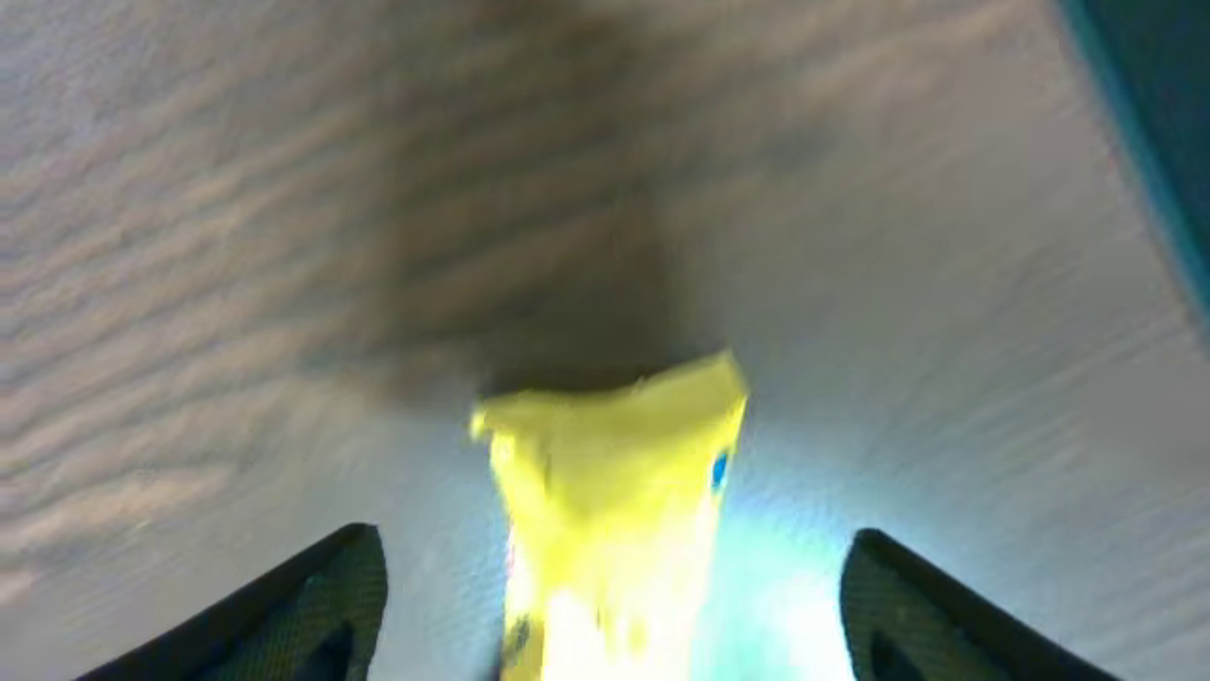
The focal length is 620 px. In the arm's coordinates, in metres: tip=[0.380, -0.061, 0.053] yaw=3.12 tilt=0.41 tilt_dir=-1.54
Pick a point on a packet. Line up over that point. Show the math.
Packet: pixel (615, 481)
Spot straight below the gripper: (609, 487)
Error right in the picture ≈ 0.001 m
Error up in the picture ≈ 0.001 m
Picture right, in the arm's axes = (cos(yaw), sin(yaw)) = (cos(3.12), sin(3.12)) = (-1.000, 0.022)
Picture up, in the arm's axes = (-sin(yaw), cos(yaw)) = (-0.022, -1.000)
Move = error right × picture right + error up × picture up = 0.001 × (-1.000, 0.022) + 0.001 × (-0.022, -1.000) = (-0.001, -0.001) m
Target = tip + move = (0.380, -0.061) + (-0.001, -0.001) = (0.379, -0.062) m
Length of the move = √((-0.001)² + (-0.001)²) = 0.001 m
Lined up before the move (within 0.02 m)? 0.001 < 0.02, so yes
